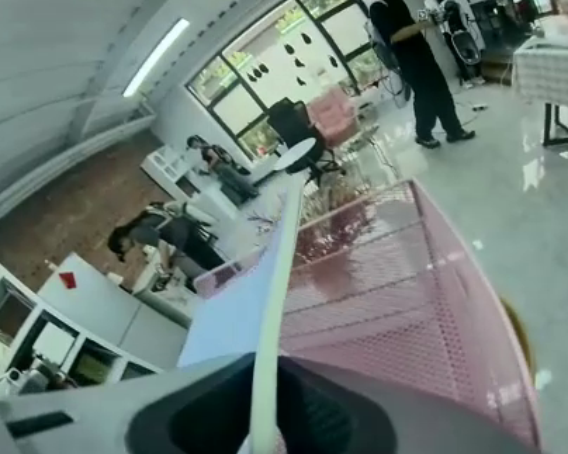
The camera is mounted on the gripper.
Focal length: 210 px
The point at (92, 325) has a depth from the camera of 128 cm.
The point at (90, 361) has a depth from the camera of 122 cm.
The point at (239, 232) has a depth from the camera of 336 cm.
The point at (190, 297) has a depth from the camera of 243 cm.
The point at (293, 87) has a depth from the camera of 378 cm.
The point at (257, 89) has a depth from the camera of 381 cm.
